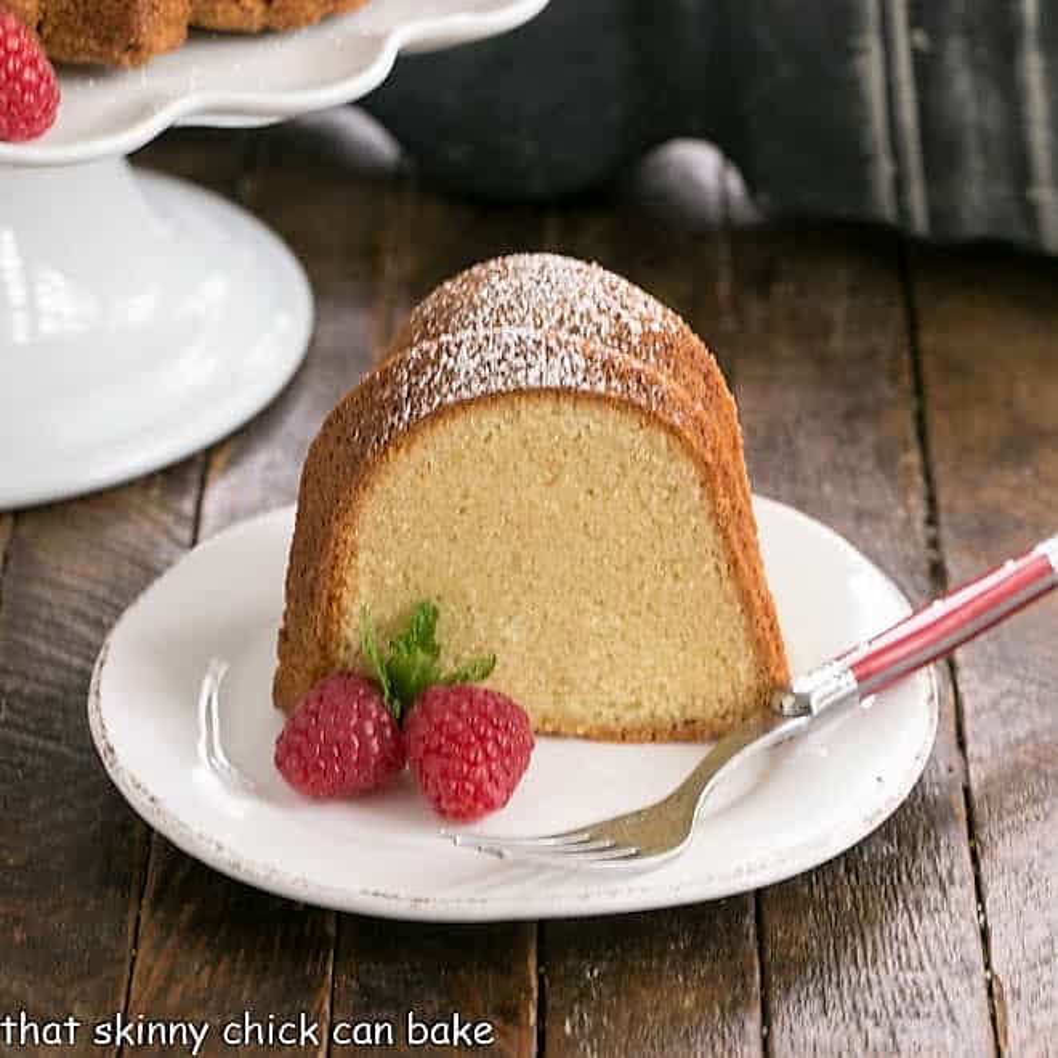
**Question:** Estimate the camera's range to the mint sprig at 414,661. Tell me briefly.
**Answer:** Estimated at 627 millimeters.

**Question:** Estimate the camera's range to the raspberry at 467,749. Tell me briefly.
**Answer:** Estimated at 608 millimeters.

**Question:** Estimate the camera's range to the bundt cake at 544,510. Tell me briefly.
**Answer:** Estimated at 635 millimeters.

